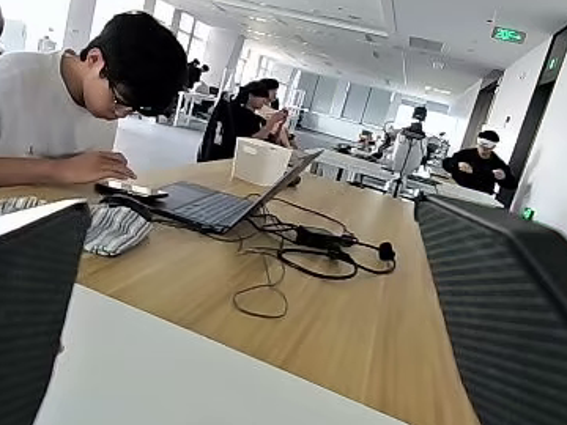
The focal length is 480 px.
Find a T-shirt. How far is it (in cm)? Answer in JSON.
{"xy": [11, 107], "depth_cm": 88.0}
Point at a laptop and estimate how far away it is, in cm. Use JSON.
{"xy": [192, 205], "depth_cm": 91.8}
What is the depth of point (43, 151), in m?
0.925
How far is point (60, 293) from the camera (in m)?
0.086
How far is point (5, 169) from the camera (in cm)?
84.1
